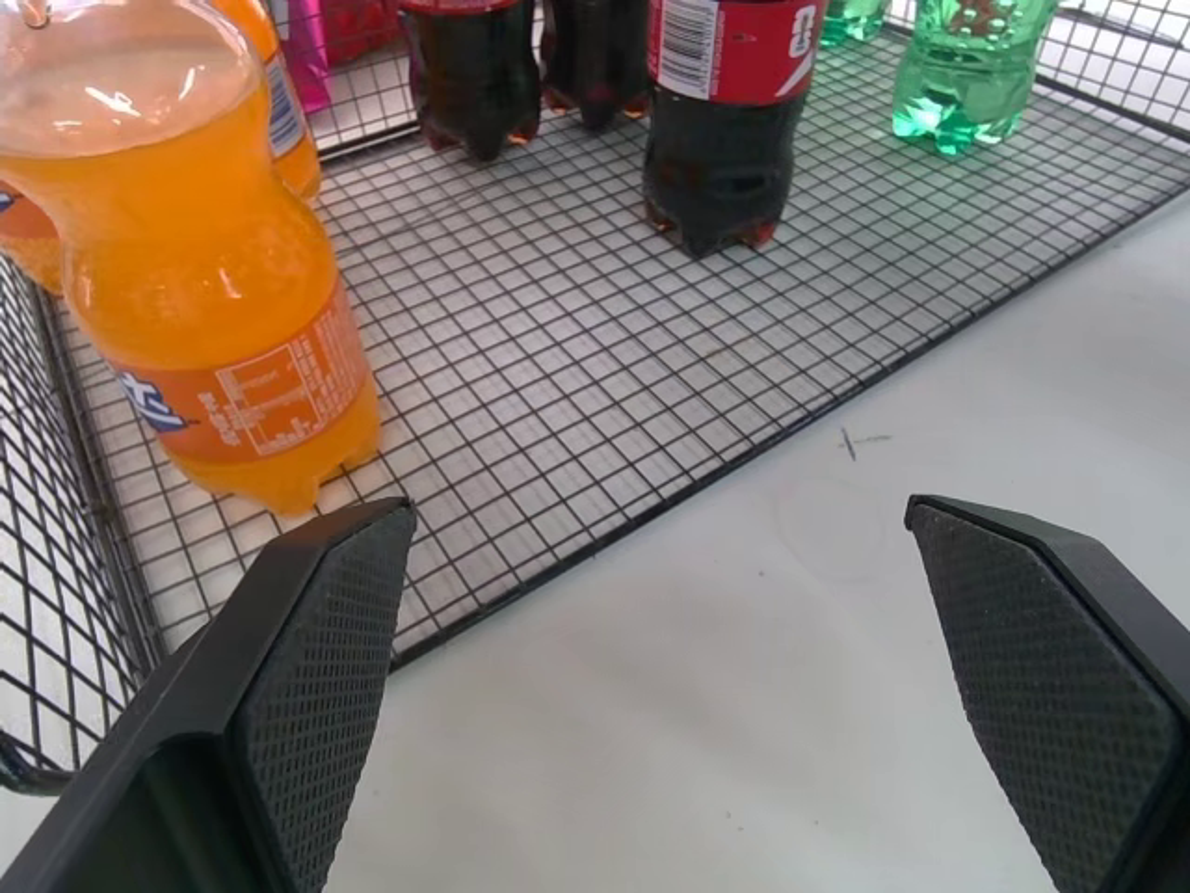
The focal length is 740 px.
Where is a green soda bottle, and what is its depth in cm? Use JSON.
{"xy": [969, 66], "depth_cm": 32.3}
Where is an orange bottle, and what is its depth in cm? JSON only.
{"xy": [205, 289], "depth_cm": 16.7}
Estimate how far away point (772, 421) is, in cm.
24.5
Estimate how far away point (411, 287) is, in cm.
30.0
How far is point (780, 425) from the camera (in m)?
0.244
